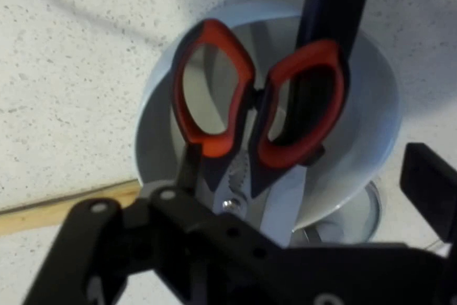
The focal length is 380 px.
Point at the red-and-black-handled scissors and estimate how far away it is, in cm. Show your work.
Pixel: (274, 157)
Edges: (171, 97), (333, 125)
Size in pixels = √((333 − 171)² + (125 − 97)²) = 164 px
True size ≈ 8.7 cm
Depth = focal length × true size ÷ size in pixels = 380 × 8.7 ÷ 164 = 20.2 cm
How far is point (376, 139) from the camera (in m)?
0.276
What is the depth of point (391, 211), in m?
0.420
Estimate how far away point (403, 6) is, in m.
0.285
